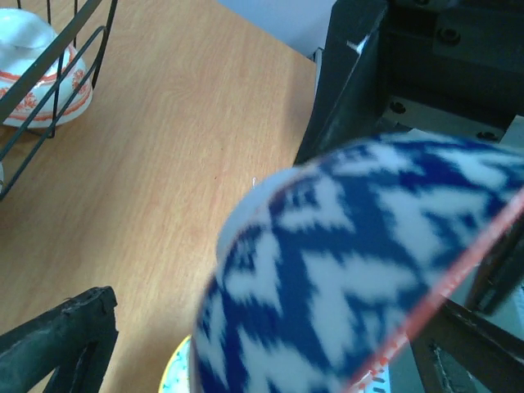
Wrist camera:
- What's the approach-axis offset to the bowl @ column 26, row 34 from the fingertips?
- 224mm
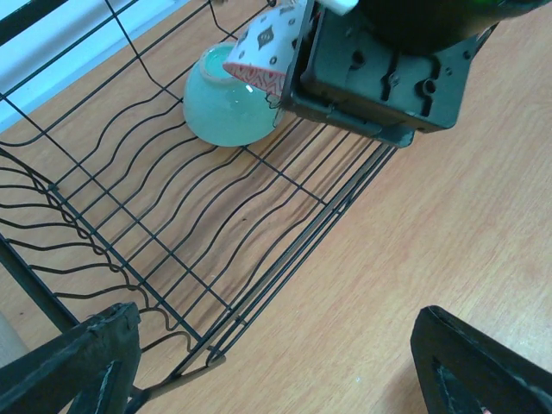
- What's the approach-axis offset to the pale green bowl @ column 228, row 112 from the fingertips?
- 274mm
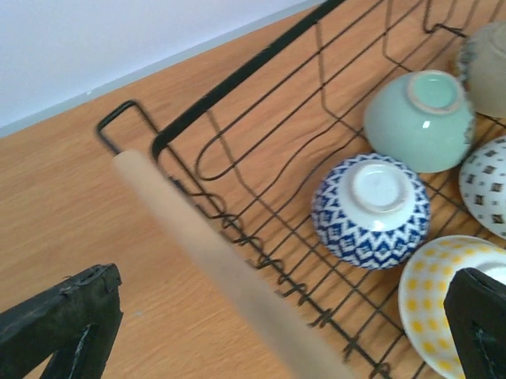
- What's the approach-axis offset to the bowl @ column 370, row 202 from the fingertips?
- 184mm
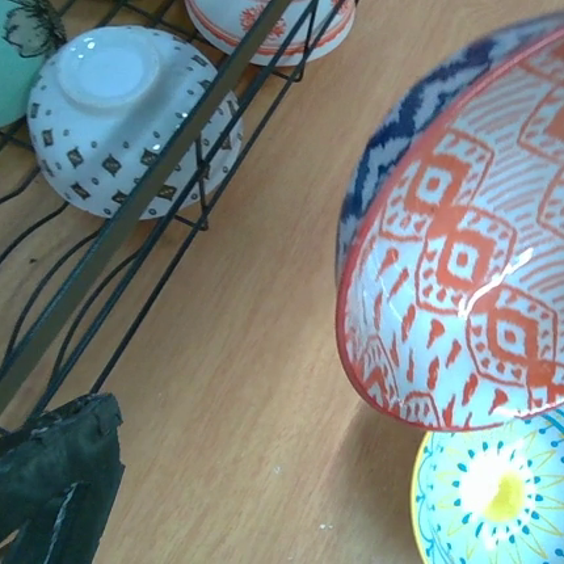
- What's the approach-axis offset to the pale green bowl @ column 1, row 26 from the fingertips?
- 222mm
